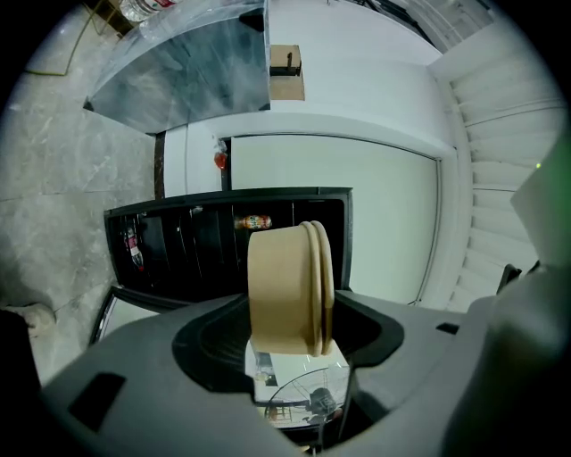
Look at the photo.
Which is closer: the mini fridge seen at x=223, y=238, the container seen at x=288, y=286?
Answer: container
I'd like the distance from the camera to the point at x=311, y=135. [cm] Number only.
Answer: 91.7
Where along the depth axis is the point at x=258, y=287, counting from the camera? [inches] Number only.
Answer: 3.2
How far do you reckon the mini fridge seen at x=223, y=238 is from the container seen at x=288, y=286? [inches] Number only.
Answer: 27.0
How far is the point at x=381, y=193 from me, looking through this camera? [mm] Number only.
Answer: 1041
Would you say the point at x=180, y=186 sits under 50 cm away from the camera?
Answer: no
